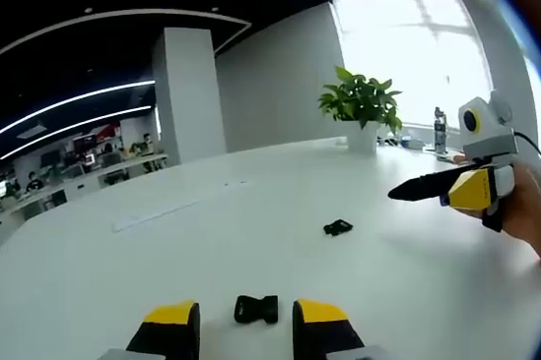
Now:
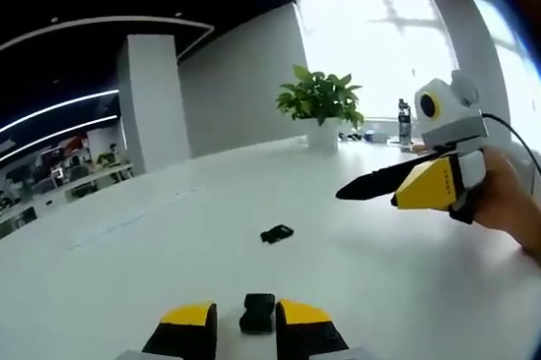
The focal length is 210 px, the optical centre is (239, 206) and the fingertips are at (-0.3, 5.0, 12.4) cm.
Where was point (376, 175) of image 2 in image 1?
[424, 179]
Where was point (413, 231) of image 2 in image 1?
[448, 236]
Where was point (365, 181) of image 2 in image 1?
[413, 184]
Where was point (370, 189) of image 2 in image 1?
[417, 191]
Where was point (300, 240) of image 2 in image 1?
[349, 237]
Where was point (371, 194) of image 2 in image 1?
[419, 196]
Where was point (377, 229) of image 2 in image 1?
[416, 232]
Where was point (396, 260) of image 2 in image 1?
[430, 262]
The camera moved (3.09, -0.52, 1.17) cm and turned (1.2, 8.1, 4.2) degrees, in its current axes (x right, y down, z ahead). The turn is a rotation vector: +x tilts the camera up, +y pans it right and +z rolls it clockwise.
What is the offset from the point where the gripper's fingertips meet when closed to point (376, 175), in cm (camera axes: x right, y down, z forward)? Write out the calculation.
Match in image 1: (424, 179)
Lens distortion: too large to triangulate
Depth ≈ 18.2 cm
Right of the camera ≈ 14.3 cm
Down from the camera ≈ -3.2 cm
From the fingertips = (right, down, depth) − fingertips = (14.3, -3.2, 18.2) − (-0.3, 5.0, 12.4) = (14.6, -8.2, 5.8) cm
Would the fingertips close on that exact spot? no
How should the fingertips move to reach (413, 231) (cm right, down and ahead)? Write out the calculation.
Match in image 1: (448, 236)
Lens distortion: too large to triangulate
Depth ≈ 16.2 cm
Right of the camera ≈ 18.2 cm
Down from the camera ≈ 2.7 cm
From the fingertips = (right, down, depth) − fingertips = (18.2, 2.7, 16.2) − (-0.3, 5.0, 12.4) = (18.5, -2.3, 3.8) cm
Would the fingertips close on that exact spot? no
